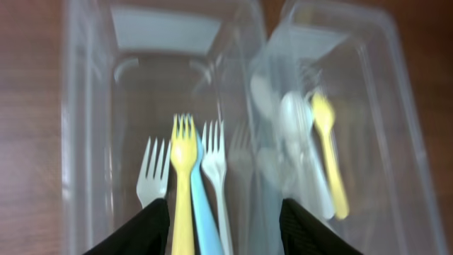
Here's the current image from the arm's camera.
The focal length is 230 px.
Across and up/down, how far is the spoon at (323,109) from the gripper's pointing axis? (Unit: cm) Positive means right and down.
[13, 4]
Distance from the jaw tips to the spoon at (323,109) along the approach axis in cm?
21
